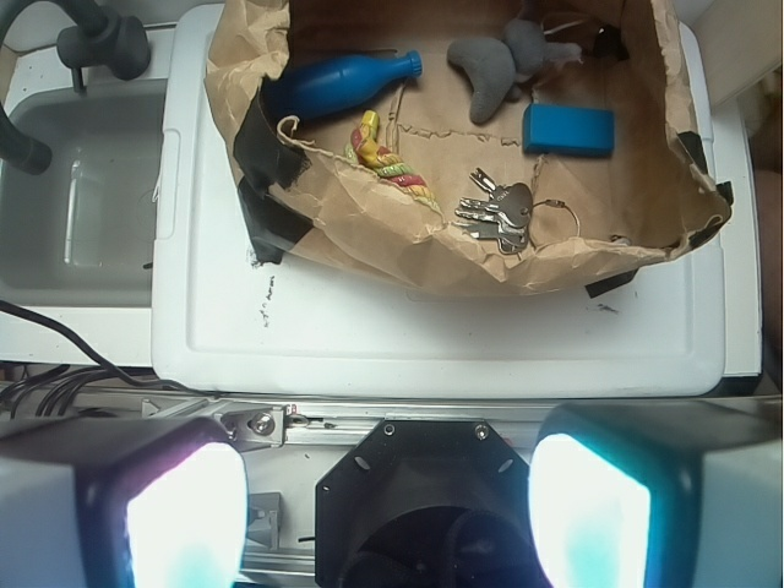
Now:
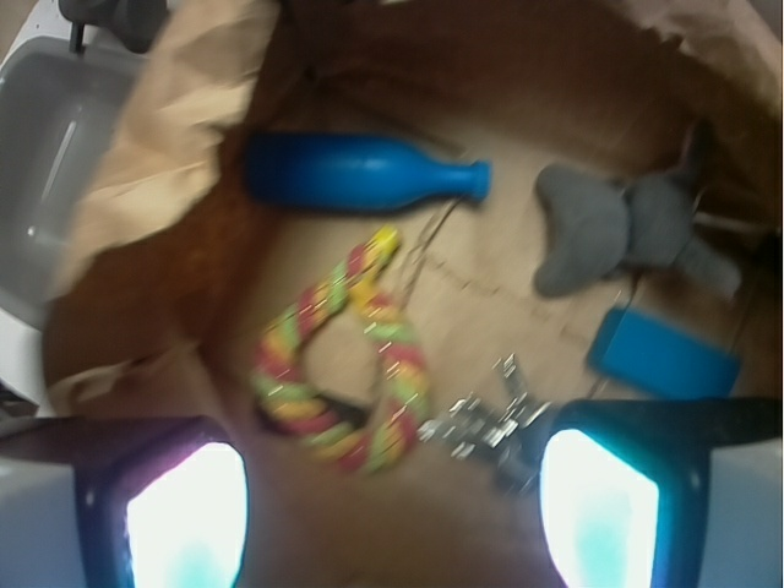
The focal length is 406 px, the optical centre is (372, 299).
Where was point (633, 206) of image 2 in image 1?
[508, 42]
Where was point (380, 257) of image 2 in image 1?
[371, 131]
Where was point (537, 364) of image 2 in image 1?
[494, 167]
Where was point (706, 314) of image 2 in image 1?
[581, 97]
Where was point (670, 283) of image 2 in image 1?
[551, 87]
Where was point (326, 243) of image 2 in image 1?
[330, 143]
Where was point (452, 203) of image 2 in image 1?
[401, 89]
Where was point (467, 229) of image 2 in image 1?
[417, 102]
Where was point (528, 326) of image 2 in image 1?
[479, 146]
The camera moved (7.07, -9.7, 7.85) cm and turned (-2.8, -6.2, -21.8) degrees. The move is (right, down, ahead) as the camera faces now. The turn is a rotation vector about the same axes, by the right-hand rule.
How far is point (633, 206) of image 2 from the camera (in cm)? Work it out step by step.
Match in image 1: (508, 42)
Lens distortion: too large to triangulate
Estimated depth: about 16.2 cm
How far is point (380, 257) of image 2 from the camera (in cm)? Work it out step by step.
Match in image 1: (371, 131)
Lens distortion: small
With the camera's turn undone = (371, 131) rotated by (2.8, 6.2, 21.8) degrees = (483, 126)
Shift in y = 126 - 257 = -131 px
Pixels from centre = 126 - 299 = -173 px
Depth = (focal length * move down - pixels from centre * move ahead) / shift = (406 * (-9.7) - (-173) * 7.85) / (-131) = (-3938.2 - (-1358.05)) / (-131) = -2580.15 / (-131) = 19.7 cm
